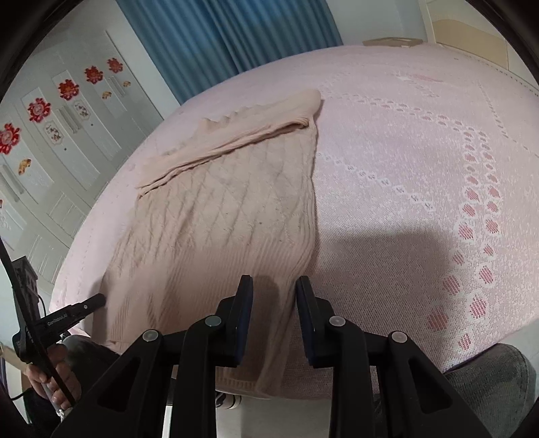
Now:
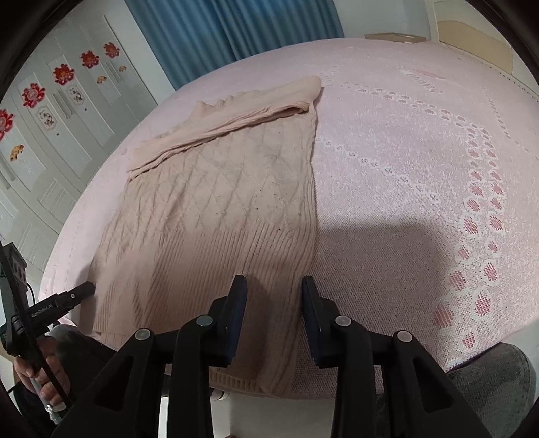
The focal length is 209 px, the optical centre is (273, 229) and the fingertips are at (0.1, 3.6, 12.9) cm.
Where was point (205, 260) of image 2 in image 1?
[215, 274]
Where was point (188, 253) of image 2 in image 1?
[198, 267]
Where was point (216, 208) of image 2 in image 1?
[224, 225]
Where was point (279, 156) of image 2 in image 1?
[281, 173]
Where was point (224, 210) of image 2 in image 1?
[231, 226]
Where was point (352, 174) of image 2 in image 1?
[351, 187]
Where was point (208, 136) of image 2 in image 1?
[214, 154]
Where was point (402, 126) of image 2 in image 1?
[399, 135]
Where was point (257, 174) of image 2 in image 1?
[260, 190]
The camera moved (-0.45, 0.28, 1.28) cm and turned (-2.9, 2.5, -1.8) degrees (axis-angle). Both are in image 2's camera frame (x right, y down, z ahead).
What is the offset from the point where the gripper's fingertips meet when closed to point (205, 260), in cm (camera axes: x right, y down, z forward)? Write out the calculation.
Match in image 1: (215, 274)
Lens distortion: small
With the camera's turn undone = (215, 274) rotated by (2.9, -2.5, 1.8) degrees = (204, 262)
Shift in y = 262 - 260 = 2 px, too small to triangulate
Depth ≈ 15.6 cm
Right of the camera ≈ -5.3 cm
Down from the camera ≈ 2.4 cm
From the fingertips = (right, down, depth) - fingertips = (-5.3, 2.4, 15.6) - (0.1, 3.6, 12.9) = (-5.4, -1.2, 2.7) cm
Between the fingers? no
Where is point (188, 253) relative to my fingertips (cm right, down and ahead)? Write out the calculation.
Match in image 1: (198, 267)
Lens distortion: small
With the camera's turn undone = (198, 267) rotated by (2.9, -2.5, 1.8) degrees = (187, 254)
Shift in x = 187 - 188 = -1 px, too small to triangulate
Depth ≈ 16.6 cm
Right of the camera ≈ -7.2 cm
Down from the camera ≈ 2.0 cm
From the fingertips = (right, down, depth) - fingertips = (-7.2, 2.0, 16.6) - (0.1, 3.6, 12.9) = (-7.3, -1.6, 3.7) cm
Between the fingers? no
